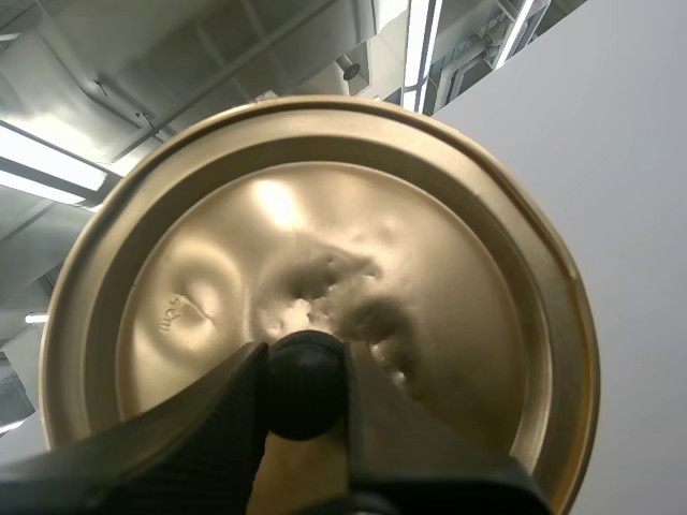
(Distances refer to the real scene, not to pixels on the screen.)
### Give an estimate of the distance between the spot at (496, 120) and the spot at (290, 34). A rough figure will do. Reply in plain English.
It comes to 5 ft.

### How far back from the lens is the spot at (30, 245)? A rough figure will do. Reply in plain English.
7 ft.

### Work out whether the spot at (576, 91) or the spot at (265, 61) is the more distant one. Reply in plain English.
The spot at (265, 61), by depth.

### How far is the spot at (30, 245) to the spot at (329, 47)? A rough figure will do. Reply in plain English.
I'd say 6 ft.

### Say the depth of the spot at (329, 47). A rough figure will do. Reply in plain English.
Maybe 6 ft.

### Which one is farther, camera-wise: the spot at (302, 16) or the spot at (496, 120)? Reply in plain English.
The spot at (302, 16) is the more distant one.

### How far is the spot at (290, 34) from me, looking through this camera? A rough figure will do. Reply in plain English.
Depth: 6 ft.

